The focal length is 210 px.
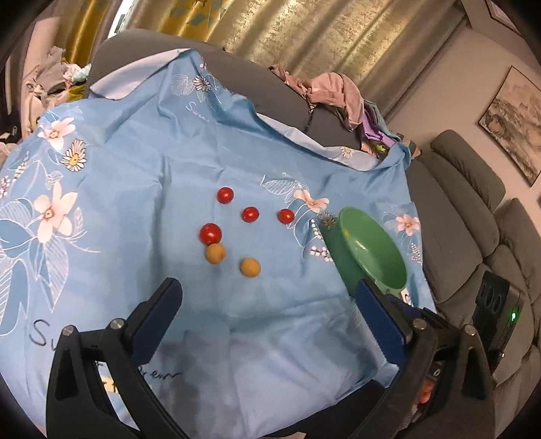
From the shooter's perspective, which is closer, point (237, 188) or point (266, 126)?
point (237, 188)

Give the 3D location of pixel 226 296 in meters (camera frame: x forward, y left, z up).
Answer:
(0.236, 0.054, -0.092)

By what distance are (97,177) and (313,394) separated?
0.419 metres

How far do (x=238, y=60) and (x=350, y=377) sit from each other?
0.817 m

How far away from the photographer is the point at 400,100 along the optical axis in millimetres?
1154

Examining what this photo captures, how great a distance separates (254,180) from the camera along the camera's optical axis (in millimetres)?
392

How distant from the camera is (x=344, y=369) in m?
0.233

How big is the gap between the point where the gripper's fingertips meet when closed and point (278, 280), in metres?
0.171

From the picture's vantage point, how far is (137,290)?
0.578 ft

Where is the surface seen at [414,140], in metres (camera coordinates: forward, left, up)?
(1.142, -1.018, 0.573)

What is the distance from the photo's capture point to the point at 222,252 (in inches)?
10.06

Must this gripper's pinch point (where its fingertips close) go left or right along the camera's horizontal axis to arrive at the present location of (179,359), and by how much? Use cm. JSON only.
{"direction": "left", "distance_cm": 8.0}

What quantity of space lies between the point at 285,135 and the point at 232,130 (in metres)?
0.183

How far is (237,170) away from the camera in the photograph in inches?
14.79

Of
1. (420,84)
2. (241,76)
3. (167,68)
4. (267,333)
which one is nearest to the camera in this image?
(267,333)

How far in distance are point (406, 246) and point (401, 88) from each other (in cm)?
123.5

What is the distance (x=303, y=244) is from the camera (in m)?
0.365

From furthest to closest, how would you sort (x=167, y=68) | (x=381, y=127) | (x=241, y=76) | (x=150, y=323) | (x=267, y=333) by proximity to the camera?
(x=381, y=127), (x=241, y=76), (x=167, y=68), (x=267, y=333), (x=150, y=323)

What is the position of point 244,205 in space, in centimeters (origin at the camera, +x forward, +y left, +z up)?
(36.4, 4.8, 2.7)

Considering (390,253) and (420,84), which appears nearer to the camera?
(390,253)

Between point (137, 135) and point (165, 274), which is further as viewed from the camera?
point (137, 135)

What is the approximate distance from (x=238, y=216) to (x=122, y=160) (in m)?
0.213

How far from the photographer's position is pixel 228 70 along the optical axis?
0.477 metres

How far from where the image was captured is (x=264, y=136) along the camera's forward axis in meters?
0.624

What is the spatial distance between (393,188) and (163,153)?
874mm

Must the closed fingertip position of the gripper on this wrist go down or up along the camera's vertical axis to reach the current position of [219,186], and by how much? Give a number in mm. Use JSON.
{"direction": "up", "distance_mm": 95}

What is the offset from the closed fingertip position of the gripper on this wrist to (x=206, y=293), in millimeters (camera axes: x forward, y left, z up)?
(95, 76, -51)
